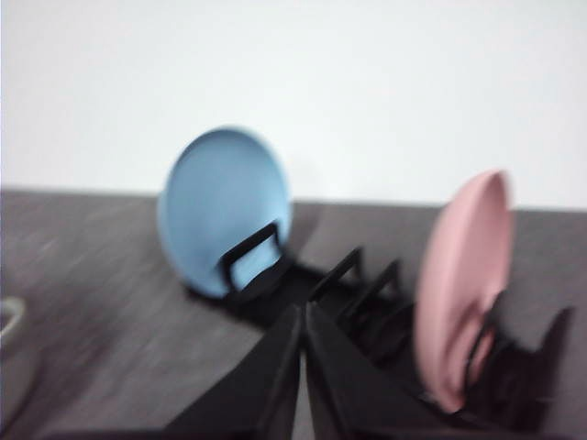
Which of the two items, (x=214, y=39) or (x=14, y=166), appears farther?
(x=14, y=166)

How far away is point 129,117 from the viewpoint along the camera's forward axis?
0.765 m

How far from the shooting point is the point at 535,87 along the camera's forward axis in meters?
0.617

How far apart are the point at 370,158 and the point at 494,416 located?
0.453 metres

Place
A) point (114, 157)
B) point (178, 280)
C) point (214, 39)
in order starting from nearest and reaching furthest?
point (178, 280)
point (214, 39)
point (114, 157)

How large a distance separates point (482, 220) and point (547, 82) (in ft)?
1.157

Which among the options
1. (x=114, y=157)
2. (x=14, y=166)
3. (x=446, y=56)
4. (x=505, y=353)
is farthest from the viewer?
(x=14, y=166)

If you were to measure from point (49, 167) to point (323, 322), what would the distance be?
2.971 ft

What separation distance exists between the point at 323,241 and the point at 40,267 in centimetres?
41.9

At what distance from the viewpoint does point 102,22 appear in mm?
700

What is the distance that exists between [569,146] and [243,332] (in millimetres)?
564

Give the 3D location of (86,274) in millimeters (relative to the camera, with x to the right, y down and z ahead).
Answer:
(-305, 79, 591)

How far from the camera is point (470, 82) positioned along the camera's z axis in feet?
2.067

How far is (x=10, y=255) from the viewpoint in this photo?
0.646 m

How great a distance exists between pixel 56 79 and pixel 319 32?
1.603 ft

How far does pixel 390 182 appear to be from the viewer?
72.6 centimetres

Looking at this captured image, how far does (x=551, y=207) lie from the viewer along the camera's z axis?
69.6 cm

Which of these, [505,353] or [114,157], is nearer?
[505,353]

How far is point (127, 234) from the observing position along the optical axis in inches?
27.07

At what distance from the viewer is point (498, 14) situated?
1.923 ft

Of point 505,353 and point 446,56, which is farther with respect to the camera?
point 446,56

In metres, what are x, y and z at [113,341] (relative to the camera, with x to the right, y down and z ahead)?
(-0.213, 0.139, 0.471)

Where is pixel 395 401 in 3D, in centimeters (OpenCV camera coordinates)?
(1.7, 3.3, 7.5)
